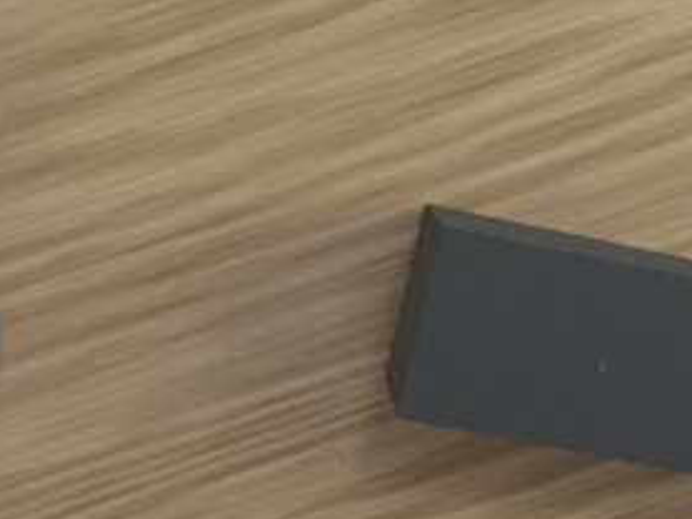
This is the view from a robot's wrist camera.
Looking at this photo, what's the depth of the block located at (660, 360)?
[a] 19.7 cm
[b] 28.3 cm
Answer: [a] 19.7 cm
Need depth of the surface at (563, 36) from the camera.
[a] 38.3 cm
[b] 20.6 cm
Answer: [b] 20.6 cm
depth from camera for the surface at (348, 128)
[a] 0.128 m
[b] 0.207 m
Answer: [b] 0.207 m
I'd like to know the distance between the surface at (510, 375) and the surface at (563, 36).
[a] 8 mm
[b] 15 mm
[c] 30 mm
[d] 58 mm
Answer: [d] 58 mm
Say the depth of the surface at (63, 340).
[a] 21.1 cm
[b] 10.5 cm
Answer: [a] 21.1 cm
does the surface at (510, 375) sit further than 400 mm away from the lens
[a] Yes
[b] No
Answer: [b] No
